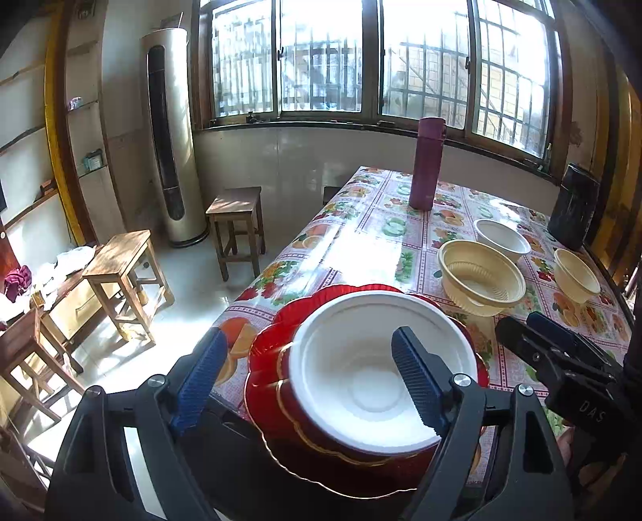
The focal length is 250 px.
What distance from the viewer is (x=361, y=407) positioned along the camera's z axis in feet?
0.596

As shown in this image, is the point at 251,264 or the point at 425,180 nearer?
the point at 425,180

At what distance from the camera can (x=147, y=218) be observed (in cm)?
172.7

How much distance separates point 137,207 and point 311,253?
6.232ft

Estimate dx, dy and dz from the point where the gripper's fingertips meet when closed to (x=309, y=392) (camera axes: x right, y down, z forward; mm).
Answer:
(1, 52, 19)

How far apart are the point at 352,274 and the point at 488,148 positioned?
1460 mm

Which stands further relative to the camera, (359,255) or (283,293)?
(359,255)

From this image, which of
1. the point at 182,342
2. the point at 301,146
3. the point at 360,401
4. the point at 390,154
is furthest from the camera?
the point at 301,146

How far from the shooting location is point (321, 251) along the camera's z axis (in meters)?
0.375

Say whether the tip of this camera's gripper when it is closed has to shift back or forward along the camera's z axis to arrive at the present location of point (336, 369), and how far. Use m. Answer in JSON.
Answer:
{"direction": "forward", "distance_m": 0.073}

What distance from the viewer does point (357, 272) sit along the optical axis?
342mm

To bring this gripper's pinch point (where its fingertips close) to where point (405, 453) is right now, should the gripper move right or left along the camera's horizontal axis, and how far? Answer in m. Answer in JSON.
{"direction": "right", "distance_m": 0.056}

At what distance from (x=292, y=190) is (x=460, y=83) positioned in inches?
55.61

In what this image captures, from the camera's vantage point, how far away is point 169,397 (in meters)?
0.063

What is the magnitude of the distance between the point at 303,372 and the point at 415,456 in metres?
0.108

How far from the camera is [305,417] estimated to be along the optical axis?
0.142 meters

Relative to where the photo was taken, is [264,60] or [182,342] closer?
[182,342]

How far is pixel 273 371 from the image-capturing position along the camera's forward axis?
168 millimetres

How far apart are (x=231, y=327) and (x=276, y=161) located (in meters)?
1.557

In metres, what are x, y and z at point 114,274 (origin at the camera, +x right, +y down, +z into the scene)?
(-0.798, 0.049, 0.790)

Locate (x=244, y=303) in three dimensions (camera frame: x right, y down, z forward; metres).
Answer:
(-0.077, 0.049, 0.292)

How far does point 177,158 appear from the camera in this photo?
1462mm

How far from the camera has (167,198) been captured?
1585 mm

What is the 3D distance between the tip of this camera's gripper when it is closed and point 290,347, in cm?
5.7

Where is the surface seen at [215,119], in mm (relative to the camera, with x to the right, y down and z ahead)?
(-753, -1159, 1658)

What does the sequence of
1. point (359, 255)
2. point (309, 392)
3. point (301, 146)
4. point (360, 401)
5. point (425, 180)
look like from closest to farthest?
point (309, 392)
point (360, 401)
point (359, 255)
point (425, 180)
point (301, 146)

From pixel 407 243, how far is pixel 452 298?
15.7 cm
